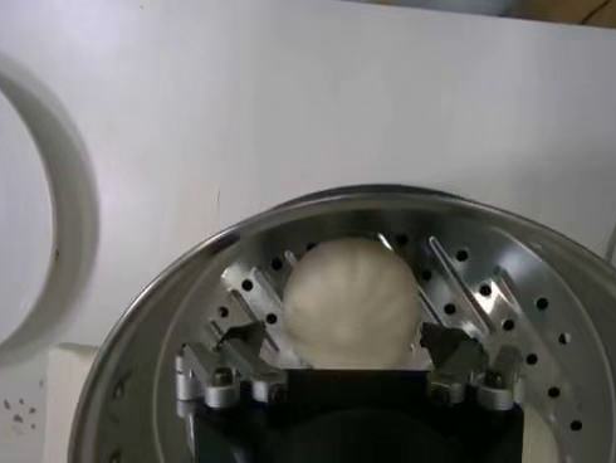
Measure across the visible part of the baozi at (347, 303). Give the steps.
True size ≈ 7.5 cm
Edges: (283, 303), (419, 303)
Apparent size = 419 - 283 = 136 px
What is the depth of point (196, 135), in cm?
38.6
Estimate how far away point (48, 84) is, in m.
0.390
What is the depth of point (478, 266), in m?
0.237
